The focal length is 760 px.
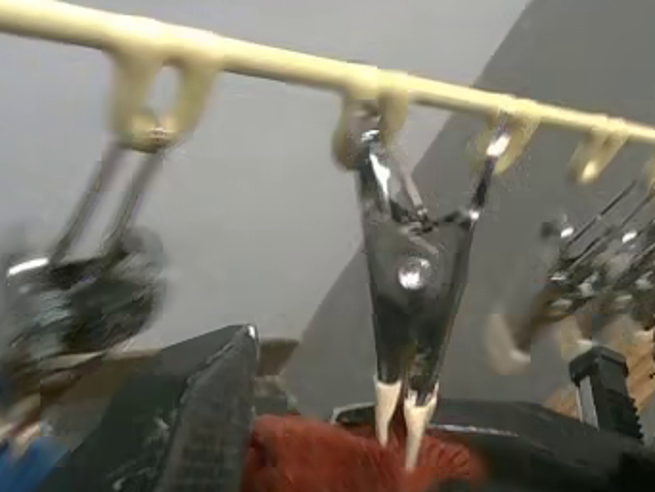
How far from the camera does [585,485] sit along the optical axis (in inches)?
4.16

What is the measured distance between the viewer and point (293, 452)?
9.5 cm

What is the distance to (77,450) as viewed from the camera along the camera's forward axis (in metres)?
0.074

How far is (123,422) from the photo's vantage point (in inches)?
2.94

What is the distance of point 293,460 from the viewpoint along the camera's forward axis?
0.095 meters

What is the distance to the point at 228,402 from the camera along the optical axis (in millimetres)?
87

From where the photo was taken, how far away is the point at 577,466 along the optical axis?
0.351 feet
